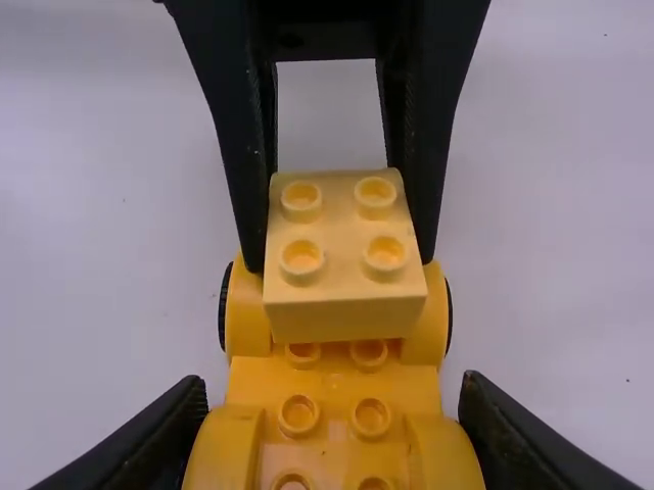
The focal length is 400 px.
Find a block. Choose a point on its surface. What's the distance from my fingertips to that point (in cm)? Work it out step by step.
Where the fingertips would meet: pixel (331, 396), depth ~ 9.5 cm
Block: pixel (344, 255), depth ~ 8.7 cm
Forward = object depth - fingertip depth = 8.7 - 9.5 = -0.8 cm
Right of the fingertips ~ 0.3 cm
Down from the fingertips ~ -3.4 cm
Straight-line distance = sqrt(forward**2 + right**2 + down**2) = sqrt((-0.8)**2 + 0.3**2 + (-3.4)**2) = 3.5 cm
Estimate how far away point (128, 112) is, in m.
0.205
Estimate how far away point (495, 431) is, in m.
0.072
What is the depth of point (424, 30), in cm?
7.9
